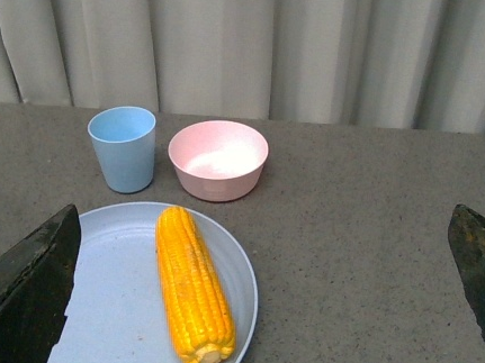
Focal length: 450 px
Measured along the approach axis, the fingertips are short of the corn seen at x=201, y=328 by 13.2 cm.
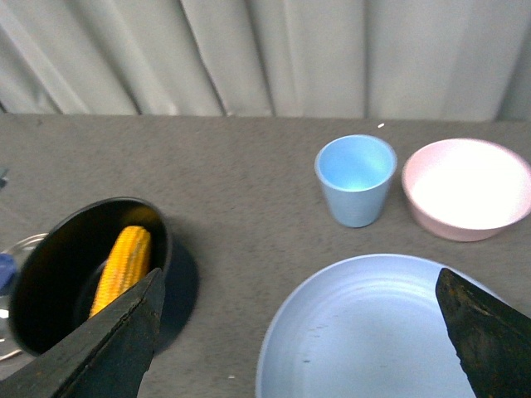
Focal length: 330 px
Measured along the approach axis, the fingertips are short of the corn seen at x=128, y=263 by 21.0 cm.
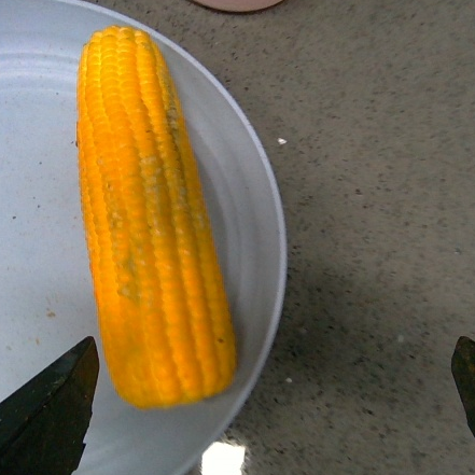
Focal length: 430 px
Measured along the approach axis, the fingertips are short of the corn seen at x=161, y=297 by 4.5 cm.
